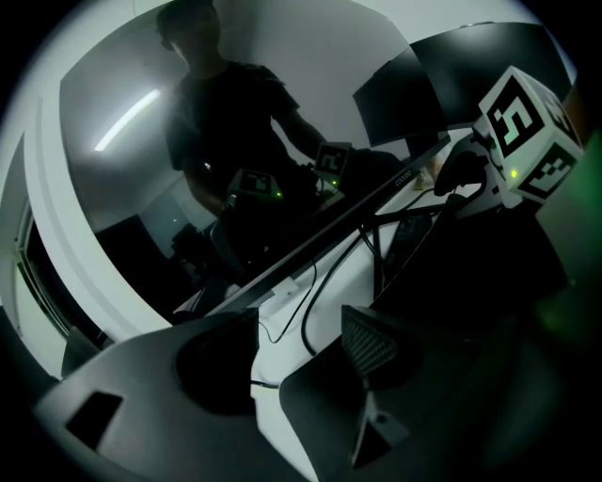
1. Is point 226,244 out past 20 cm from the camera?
no
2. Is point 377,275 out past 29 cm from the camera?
no
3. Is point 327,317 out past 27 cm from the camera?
no
